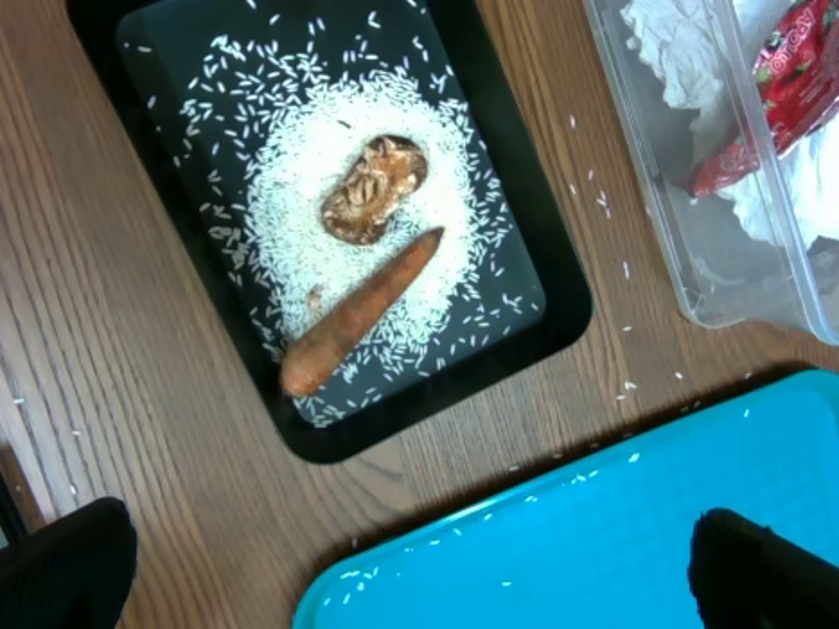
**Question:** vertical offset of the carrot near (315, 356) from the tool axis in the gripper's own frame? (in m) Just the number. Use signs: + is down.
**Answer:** 0.08

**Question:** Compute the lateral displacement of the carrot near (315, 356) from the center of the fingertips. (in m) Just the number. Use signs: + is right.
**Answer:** -0.05

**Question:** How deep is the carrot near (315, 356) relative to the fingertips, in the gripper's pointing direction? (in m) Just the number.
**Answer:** 0.20

